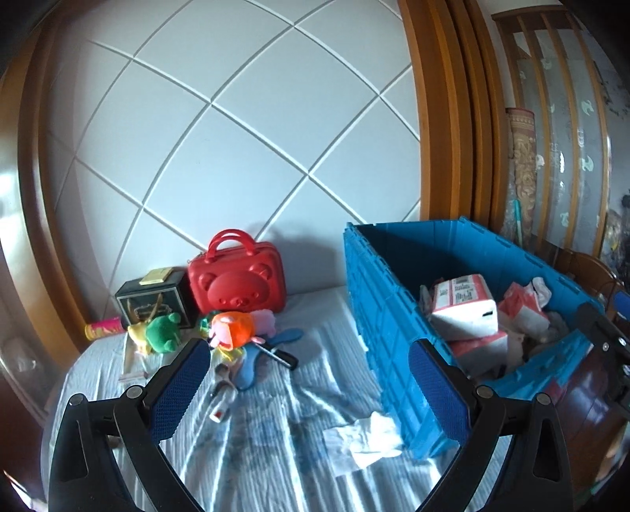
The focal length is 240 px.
Given the small tube at (220,406) and the green frog plush at (159,333), return the one farther from the camera.
=> the green frog plush
From where the camera is, is the crumpled tissue at (365,437) the more distant one compared to the black pen at (281,354)? Reply YES or NO.
=> NO
What's the front-to-back distance from the blue crate at (377,299) to the orange plush at (232,329), relative to the camera?
=> around 0.177 metres
